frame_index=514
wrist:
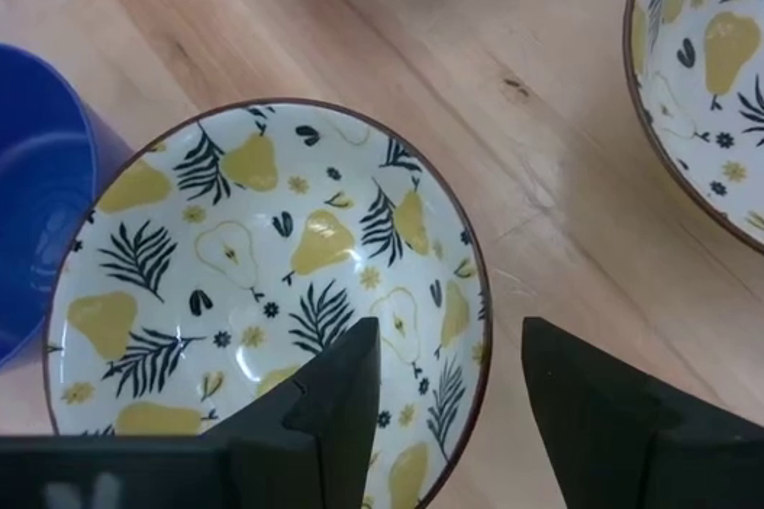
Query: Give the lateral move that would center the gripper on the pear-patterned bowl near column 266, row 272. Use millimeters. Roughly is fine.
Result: Left 58 mm.
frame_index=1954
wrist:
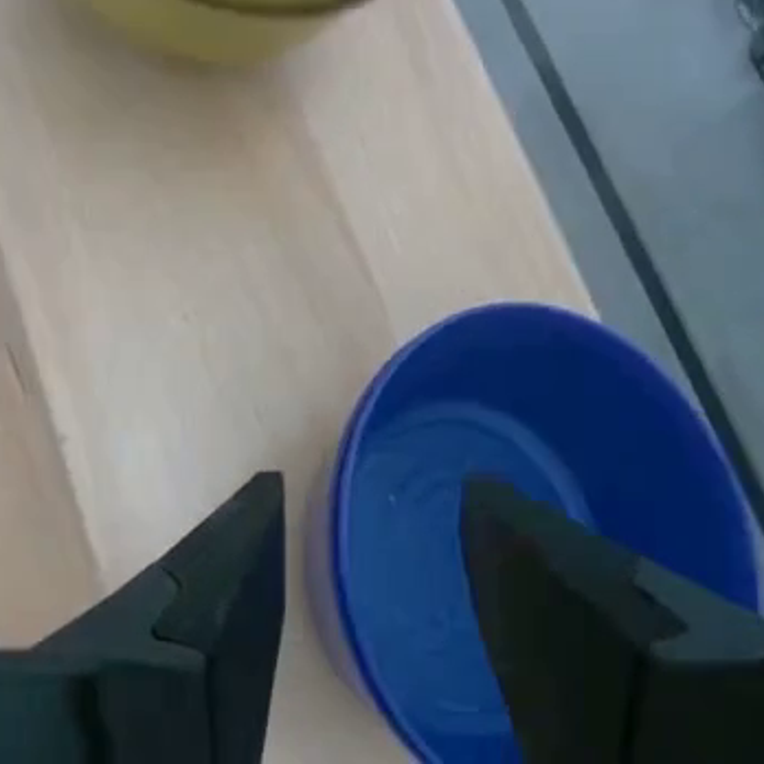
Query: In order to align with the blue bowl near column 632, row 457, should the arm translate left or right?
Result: Right.
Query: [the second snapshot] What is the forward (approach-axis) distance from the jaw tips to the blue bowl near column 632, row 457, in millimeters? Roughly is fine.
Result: 89 mm.
